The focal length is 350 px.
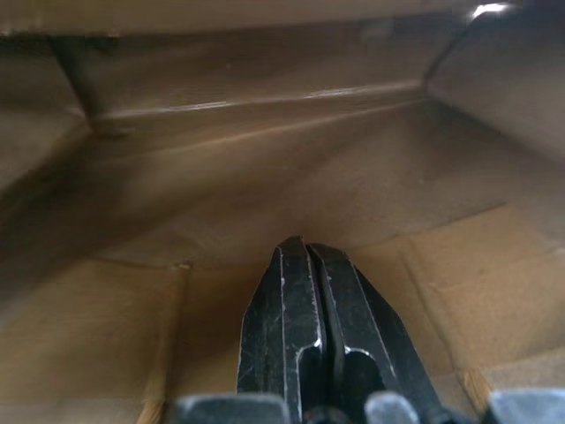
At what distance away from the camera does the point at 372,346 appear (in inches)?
2.36

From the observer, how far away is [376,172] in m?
0.125

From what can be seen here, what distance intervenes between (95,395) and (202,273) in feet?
0.133

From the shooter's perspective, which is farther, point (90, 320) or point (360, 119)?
point (360, 119)

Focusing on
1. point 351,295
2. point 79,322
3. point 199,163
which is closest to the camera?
point 351,295

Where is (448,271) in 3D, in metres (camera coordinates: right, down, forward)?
(0.049, 0.017, 0.102)

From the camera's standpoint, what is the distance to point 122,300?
0.099 m

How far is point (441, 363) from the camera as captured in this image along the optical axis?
0.274 ft

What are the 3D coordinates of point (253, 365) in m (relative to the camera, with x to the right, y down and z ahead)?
(-0.005, 0.028, 0.062)

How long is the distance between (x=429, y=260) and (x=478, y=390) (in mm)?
38

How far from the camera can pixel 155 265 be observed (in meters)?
0.108

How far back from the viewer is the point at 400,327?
6.5 centimetres

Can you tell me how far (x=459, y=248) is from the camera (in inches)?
4.23

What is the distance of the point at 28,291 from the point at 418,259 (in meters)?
0.115

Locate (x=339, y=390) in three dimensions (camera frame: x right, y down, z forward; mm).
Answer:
(11, 32, 62)

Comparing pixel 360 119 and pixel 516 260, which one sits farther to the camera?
pixel 360 119

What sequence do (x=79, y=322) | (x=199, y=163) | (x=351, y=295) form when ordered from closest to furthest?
(x=351, y=295) < (x=79, y=322) < (x=199, y=163)

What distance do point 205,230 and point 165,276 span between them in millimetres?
20

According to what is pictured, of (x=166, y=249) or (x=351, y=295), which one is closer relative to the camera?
(x=351, y=295)

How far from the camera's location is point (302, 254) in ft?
0.261

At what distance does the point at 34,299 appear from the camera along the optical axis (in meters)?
0.096

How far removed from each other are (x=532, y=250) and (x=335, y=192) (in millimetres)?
62
